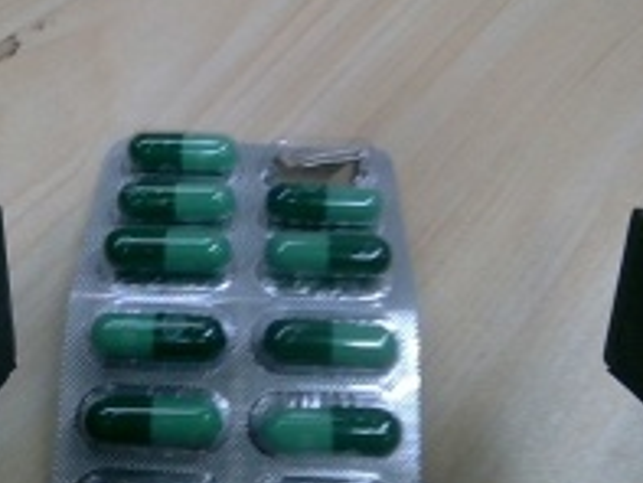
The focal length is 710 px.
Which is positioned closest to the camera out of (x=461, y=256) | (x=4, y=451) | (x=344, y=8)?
(x=4, y=451)

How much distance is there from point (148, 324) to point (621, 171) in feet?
0.331

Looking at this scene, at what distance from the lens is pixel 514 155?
15.0 cm

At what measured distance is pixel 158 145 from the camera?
0.427 ft

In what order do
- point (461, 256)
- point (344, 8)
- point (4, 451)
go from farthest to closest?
point (344, 8)
point (461, 256)
point (4, 451)

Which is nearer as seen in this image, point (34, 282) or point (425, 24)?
point (34, 282)

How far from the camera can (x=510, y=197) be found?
145mm

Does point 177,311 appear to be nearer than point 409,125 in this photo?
Yes

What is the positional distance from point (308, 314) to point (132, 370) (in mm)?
30

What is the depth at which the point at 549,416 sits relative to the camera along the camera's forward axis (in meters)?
0.127

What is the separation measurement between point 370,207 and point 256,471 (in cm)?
4.8

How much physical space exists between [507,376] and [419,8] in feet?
0.282

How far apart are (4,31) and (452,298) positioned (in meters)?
0.111

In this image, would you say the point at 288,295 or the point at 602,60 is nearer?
the point at 288,295

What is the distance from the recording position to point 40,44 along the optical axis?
0.148 meters

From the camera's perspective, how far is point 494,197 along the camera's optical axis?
14.5 cm

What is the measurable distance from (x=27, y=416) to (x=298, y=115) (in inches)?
3.08

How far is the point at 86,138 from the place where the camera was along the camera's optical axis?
0.456ft

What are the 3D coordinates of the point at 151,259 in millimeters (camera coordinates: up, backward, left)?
(-3, -115, 28)

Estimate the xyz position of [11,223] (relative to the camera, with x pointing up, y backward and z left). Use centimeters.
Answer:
(0.3, -13.0, 5.9)

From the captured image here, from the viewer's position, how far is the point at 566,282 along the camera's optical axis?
0.139 m

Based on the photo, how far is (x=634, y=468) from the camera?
125mm

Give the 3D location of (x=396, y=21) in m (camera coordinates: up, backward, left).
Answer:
(0.051, -0.162, -0.017)
